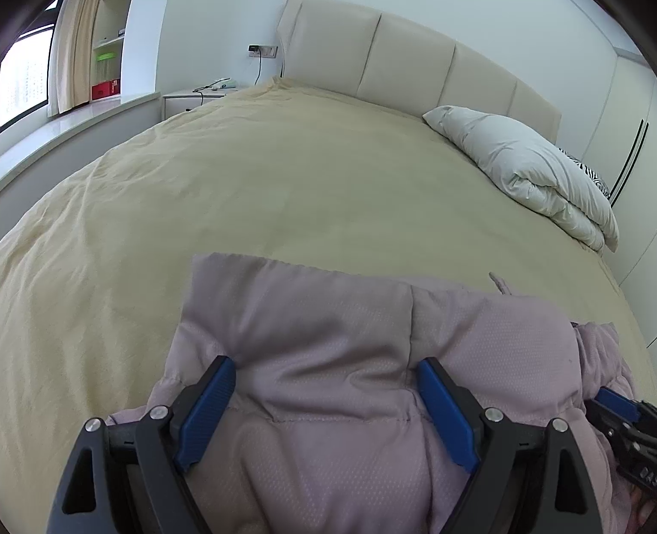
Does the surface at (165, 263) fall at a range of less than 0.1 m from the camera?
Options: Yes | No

No

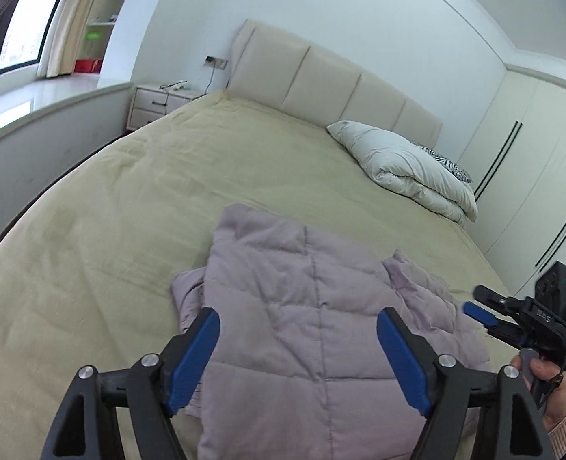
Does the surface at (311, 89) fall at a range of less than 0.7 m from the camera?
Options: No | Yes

No

